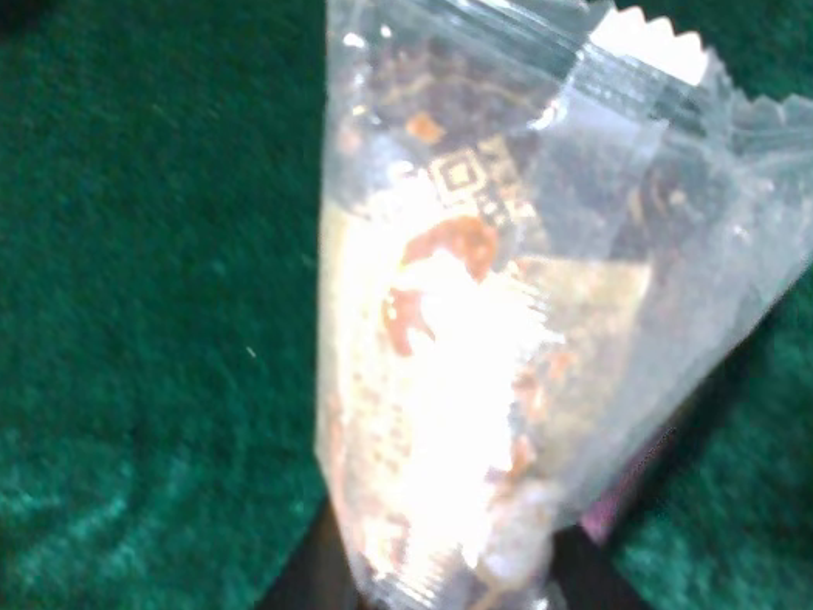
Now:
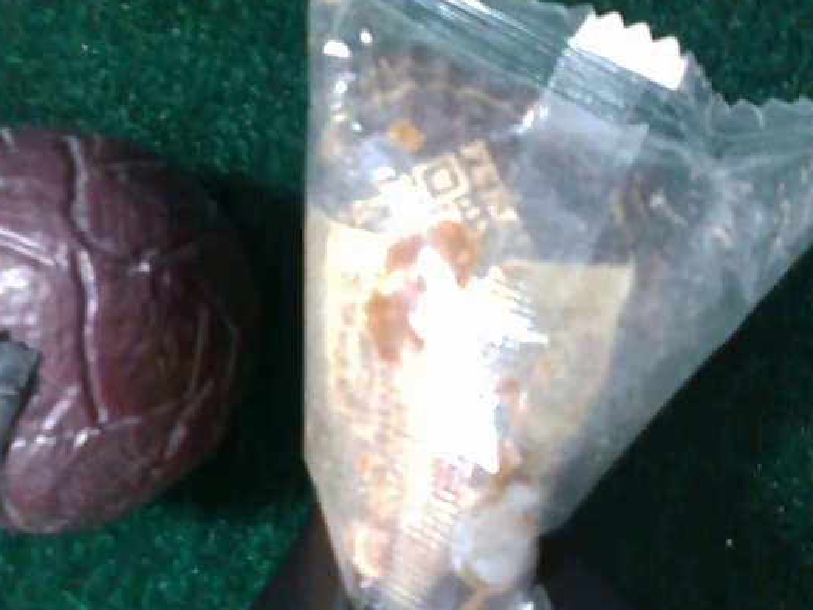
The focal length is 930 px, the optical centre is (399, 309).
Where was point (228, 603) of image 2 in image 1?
[20, 88]
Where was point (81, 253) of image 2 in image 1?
out of view
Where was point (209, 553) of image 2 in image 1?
[5, 65]
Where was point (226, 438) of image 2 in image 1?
[0, 2]
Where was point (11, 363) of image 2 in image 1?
out of view
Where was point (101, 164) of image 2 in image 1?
out of view
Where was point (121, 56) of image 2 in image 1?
out of view
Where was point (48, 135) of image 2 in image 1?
out of view
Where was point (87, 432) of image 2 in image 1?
out of view
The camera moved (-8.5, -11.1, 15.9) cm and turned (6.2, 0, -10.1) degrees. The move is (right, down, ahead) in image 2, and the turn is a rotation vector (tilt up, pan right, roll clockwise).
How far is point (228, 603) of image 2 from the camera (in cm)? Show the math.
In image 1: (20, 88)
Lens distortion: small
Without the rotation = (20, 88) rotated by (-6.2, 0, 10.1) degrees = (64, 131)
Disparity in y = 131 - 603 = -472 px
Pixels from centre = 131 - 309 = -178 px
Depth = (focal length * move down - pixels from centre * move ahead) / disparity = (930 * (-11.1) - (-178) * 15.9) / (-472) = (-10323 - (-2830.2)) / (-472) = -7492.8 / (-472) = 15.9 cm
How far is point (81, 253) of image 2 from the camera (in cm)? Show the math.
In image 1: out of view, so can't triangulate
Depth by eye ~ 11.4 cm
